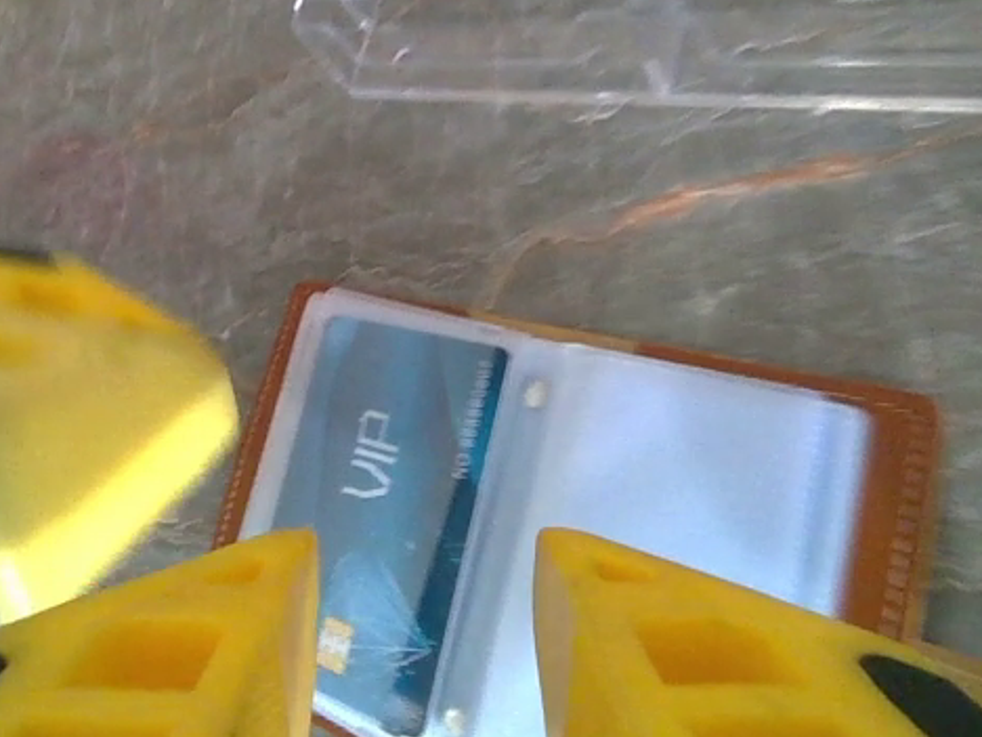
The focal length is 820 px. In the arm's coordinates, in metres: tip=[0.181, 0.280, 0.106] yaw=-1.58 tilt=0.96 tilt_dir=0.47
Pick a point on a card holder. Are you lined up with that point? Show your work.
Card holder: at (779, 481)
Spot straight below the gripper: (674, 568)
Gap right in the picture ~ 0.023 m
Gap up in the picture ~ 0.015 m
Picture right, in the arm's axes = (cos(yaw), sin(yaw)) = (cos(-1.58), sin(-1.58)) = (-0.009, -1.000)
Picture up, in the arm's axes = (-sin(yaw), cos(yaw)) = (1.000, -0.009)
Move = gap right * picture right + gap up * picture up = 0.023 * (-0.009, -1.000) + 0.015 * (1.000, -0.009) = (0.015, -0.023) m
Target = tip + move = (0.181, 0.280) + (0.015, -0.023) = (0.196, 0.257) m
Length of the move = sqrt(0.015**2 + (-0.023)**2) = 0.027 m
Lined up (within 0.02 m)? 0.027 >= 0.02, so no
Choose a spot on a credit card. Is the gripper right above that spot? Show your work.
Credit card: at (382, 477)
Spot straight below the gripper: (674, 568)
Gap right in the picture ~ -0.065 m
Gap up in the picture ~ 0.020 m
Picture right, in the arm's axes = (cos(yaw), sin(yaw)) = (cos(-1.58), sin(-1.58)) = (-0.009, -1.000)
Picture up, in the arm's axes = (-sin(yaw), cos(yaw)) = (1.000, -0.009)
Move = gap right * picture right + gap up * picture up = -0.065 * (-0.009, -1.000) + 0.020 * (1.000, -0.009) = (0.021, 0.065) m
Target = tip + move = (0.181, 0.280) + (0.021, 0.065) = (0.202, 0.345) m
Length of the move = sqrt(0.021**2 + 0.065**2) = 0.068 m
Lined up (within 0.02 m)? 0.068 >= 0.02, so no
